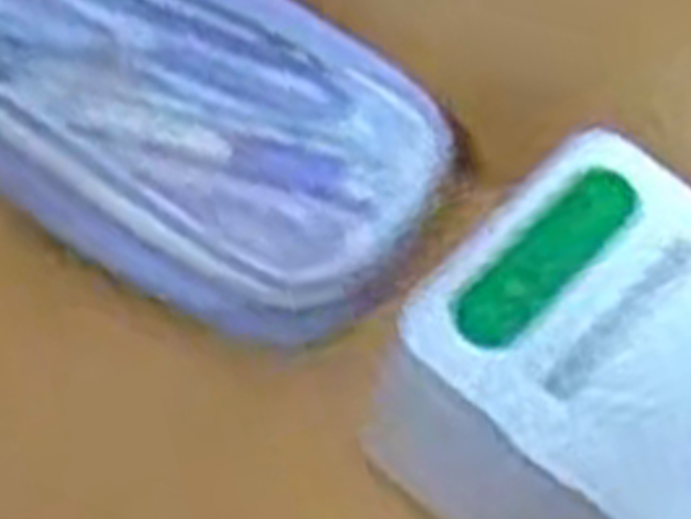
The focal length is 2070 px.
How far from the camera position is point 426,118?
70.4cm

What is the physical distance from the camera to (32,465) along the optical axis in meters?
0.73

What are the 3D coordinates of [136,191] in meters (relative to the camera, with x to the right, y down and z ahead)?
(-0.069, -0.022, 0.680)

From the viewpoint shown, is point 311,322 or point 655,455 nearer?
point 655,455

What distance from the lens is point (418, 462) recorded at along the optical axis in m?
0.65

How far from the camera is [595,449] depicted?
609 millimetres

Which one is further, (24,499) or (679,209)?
(24,499)

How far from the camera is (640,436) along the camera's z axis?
613mm

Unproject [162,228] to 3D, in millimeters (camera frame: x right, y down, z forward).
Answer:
(-60, -10, 679)

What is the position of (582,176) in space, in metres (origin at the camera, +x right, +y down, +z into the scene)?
(0.072, -0.025, 0.639)

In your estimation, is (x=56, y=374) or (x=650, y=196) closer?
(x=650, y=196)

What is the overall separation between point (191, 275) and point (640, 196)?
0.14m

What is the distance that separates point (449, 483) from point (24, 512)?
0.554 feet

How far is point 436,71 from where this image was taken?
709mm

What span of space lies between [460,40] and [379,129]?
40mm

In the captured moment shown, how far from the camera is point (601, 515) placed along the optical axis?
602mm

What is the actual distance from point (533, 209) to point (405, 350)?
0.189 ft

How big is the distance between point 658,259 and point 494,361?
6.2cm

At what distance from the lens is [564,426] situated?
1.999ft

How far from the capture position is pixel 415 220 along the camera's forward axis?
701 millimetres

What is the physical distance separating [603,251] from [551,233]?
0.02m
